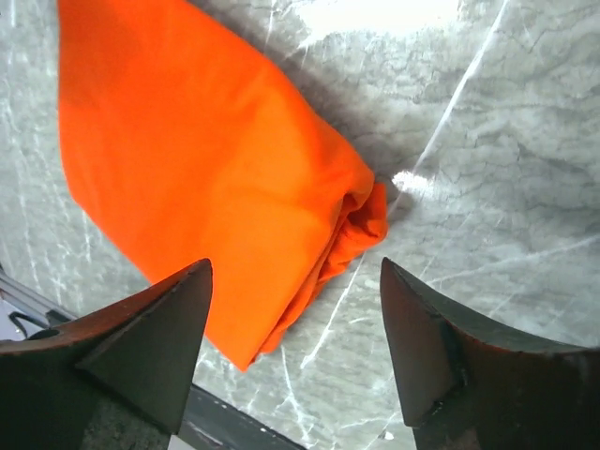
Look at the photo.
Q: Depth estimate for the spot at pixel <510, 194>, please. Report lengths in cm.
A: 16.9 cm
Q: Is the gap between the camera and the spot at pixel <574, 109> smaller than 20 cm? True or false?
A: true
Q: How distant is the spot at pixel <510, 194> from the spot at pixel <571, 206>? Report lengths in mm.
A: 24 mm
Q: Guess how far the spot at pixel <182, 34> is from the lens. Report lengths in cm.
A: 19.5 cm
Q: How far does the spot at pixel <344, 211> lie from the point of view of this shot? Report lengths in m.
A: 0.180 m
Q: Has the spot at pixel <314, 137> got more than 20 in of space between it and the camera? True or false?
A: false
